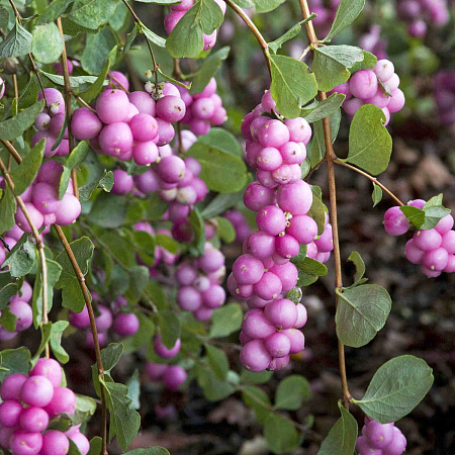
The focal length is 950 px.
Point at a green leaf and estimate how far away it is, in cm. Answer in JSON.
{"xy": [396, 388], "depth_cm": 33.1}
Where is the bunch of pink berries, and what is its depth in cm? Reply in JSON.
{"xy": [130, 122], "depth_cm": 28.4}
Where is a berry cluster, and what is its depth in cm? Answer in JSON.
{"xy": [274, 238], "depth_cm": 30.0}
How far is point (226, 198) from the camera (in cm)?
42.4
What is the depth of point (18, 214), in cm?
27.3
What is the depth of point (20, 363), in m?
0.328
